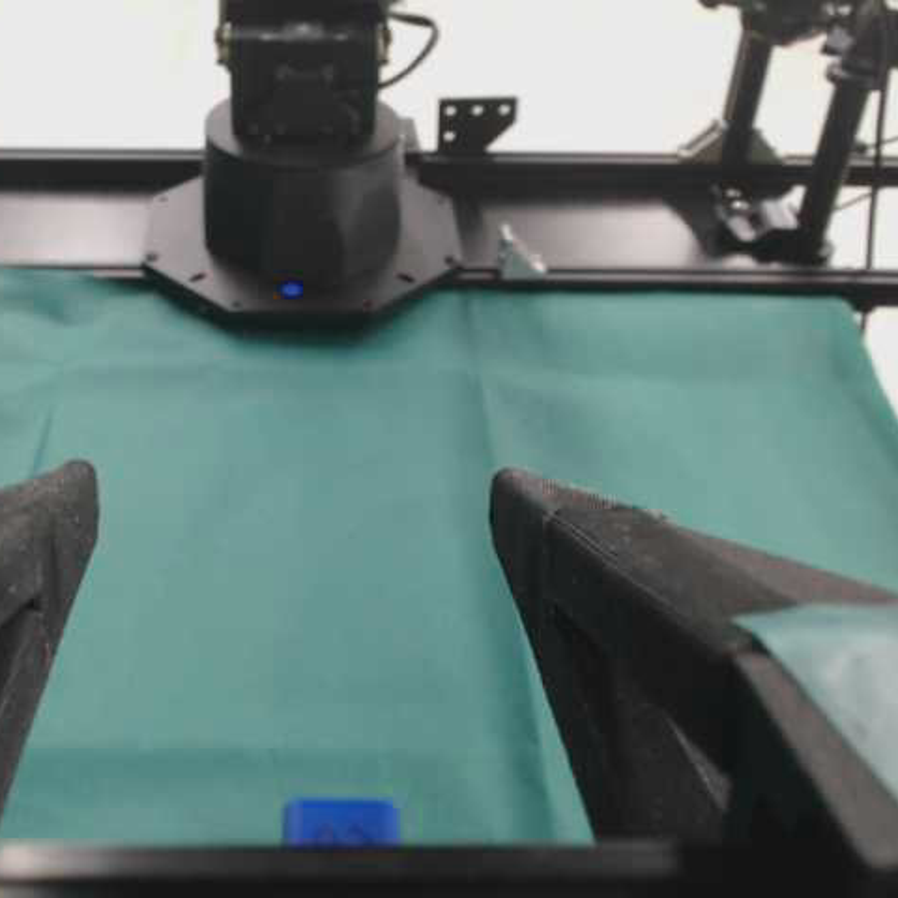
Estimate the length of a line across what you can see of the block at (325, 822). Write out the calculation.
True size ≈ 3.9 cm
Edges: (283, 822), (399, 822)
Size in the image = 399 - 283 = 116 px
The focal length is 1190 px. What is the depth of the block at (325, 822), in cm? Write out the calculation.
Depth = focal length * true size / size in the image = 1190 * 3.9 / 116 = 40.0 cm
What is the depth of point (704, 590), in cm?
10.9
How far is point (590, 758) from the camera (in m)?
0.133
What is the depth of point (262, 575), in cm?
55.9
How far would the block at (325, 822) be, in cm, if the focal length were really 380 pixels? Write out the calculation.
Depth = focal length * true size / size in the image = 380 * 3.9 / 116 = 12.8 cm
